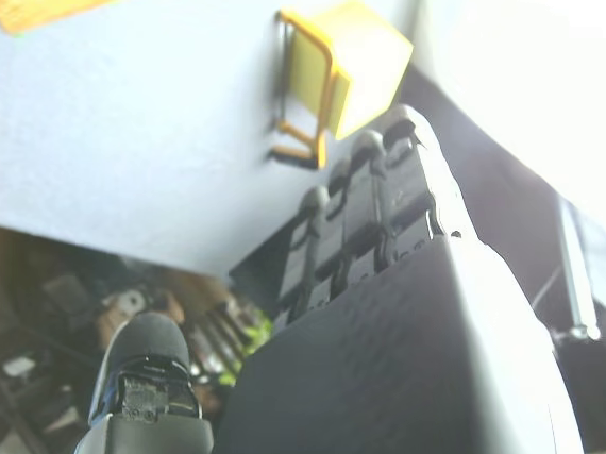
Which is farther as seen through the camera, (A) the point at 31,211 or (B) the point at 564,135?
(B) the point at 564,135

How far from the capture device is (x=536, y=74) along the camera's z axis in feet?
1.577

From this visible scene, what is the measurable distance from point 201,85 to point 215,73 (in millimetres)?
20

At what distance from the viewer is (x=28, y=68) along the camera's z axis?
0.266 metres

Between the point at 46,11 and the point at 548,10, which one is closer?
the point at 46,11

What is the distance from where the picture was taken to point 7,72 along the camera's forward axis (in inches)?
10.20

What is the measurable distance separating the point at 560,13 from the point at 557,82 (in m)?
0.089

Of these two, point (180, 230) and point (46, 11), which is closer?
point (46, 11)

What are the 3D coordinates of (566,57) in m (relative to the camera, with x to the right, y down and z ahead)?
(0.338, -0.218, 0.437)

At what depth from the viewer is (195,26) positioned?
1.086 ft

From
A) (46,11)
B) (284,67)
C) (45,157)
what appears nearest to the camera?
(46,11)

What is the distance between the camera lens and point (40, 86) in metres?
0.281

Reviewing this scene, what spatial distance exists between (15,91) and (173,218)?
291 mm

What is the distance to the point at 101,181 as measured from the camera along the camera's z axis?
1.305 feet

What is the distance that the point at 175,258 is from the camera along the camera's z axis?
65.1cm

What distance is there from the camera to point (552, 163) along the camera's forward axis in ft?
1.801

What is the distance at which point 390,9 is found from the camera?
0.512 meters

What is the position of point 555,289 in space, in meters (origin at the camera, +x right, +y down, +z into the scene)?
(0.409, 0.101, 0.542)

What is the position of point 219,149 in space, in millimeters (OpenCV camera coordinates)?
(-114, -106, 491)

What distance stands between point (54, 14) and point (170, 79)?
0.195 metres

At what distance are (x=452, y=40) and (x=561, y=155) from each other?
24.8 cm

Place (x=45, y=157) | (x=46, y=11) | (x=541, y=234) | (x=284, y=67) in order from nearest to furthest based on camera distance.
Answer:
(x=46, y=11) < (x=45, y=157) < (x=284, y=67) < (x=541, y=234)

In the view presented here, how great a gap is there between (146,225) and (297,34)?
0.327m
